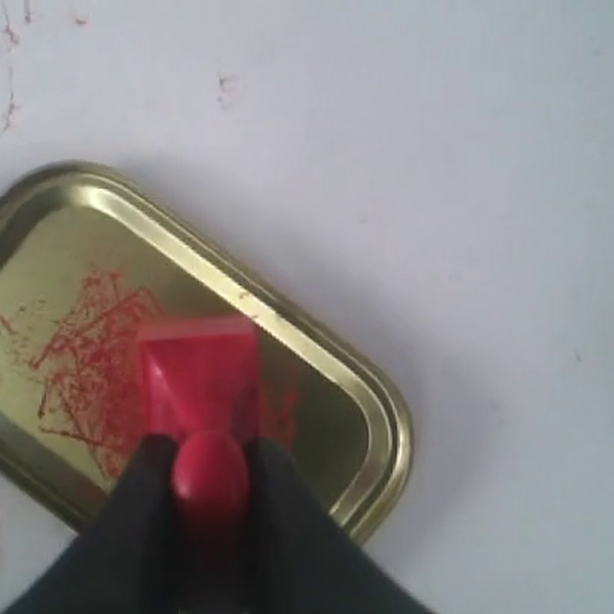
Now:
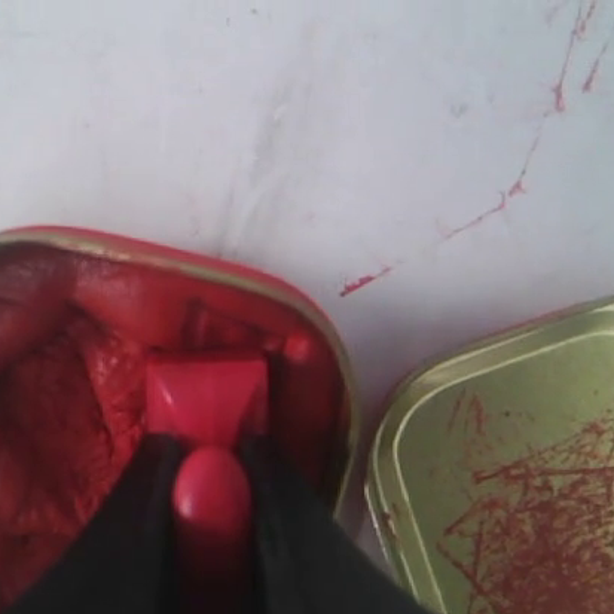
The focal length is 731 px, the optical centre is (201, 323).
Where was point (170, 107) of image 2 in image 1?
out of view
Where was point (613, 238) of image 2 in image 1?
[98, 113]
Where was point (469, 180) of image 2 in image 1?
out of view
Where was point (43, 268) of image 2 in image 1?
out of view
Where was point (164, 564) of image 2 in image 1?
on the gripper
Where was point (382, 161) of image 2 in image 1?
out of view
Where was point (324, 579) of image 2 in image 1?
on the gripper
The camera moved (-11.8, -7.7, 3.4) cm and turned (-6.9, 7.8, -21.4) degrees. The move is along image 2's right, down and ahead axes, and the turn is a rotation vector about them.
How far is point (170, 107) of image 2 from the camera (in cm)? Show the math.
Same point in image 1: out of view, so can't triangulate
Estimated depth ≈ 15.2 cm
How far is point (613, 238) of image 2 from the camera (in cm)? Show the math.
Same point in image 1: (98, 113)
Lens distortion: small
Without the rotation = (98, 113) rotated by (6.9, -7.8, 21.4) degrees = (97, -34)
Parallax in x = 97 - 613 = -516 px
Pixels from centre = 97 - 201 = -104 px
Depth = (focal length · move right - pixels from centre · move ahead) / parallax = (731 · (-11.8) - (-104) · 3.4) / (-516) = (-8625.8 - (-353.6)) / (-516) = -8272.2 / (-516) = 16.0 cm
